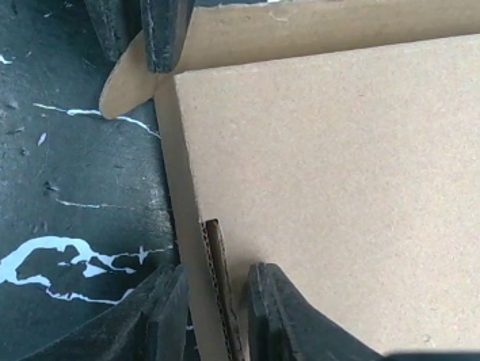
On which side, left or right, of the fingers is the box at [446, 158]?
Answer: right
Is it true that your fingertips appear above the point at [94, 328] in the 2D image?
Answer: yes
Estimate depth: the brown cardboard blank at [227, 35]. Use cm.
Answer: 15.9
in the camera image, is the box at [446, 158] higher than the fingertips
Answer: yes
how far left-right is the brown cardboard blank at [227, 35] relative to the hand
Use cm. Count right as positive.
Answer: 0.5
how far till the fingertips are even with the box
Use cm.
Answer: 3.6
